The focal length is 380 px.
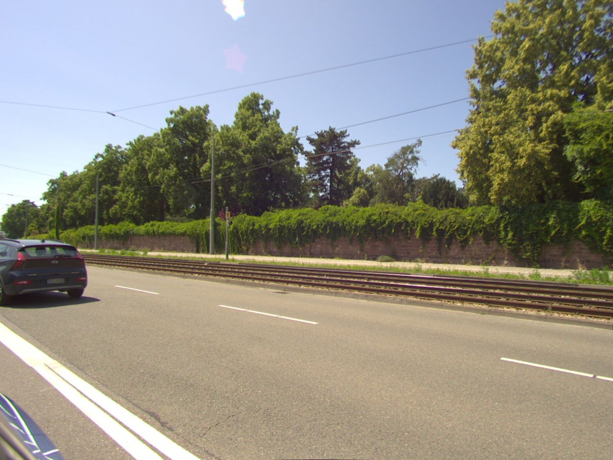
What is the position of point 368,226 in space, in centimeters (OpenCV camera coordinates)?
(387, -21, 2364)

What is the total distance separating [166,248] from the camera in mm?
41887

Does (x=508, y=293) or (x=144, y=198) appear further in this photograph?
(x=144, y=198)

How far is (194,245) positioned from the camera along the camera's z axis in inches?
1496

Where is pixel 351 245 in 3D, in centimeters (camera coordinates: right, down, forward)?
(296, 99, 2508)

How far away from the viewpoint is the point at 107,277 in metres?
17.0

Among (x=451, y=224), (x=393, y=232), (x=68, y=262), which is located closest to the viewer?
(x=68, y=262)

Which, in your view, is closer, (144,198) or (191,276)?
(191,276)

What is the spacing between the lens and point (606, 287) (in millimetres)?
11576

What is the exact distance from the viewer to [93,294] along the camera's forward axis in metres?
11.2

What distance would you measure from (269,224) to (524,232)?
59.1 feet

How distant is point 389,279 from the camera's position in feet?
52.2

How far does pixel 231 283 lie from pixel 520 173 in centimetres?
1415

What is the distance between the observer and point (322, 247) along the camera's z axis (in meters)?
26.9

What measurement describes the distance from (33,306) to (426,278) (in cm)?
1303

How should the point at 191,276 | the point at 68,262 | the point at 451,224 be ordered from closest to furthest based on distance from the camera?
the point at 68,262 → the point at 191,276 → the point at 451,224

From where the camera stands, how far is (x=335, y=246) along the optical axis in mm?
26001

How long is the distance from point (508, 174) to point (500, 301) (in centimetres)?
1114

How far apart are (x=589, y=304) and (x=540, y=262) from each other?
9661mm

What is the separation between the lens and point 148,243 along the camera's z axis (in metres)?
44.8

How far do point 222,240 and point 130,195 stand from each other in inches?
1072

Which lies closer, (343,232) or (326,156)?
(343,232)

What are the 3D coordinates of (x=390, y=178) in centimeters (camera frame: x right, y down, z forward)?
(1377, -825, 6221)
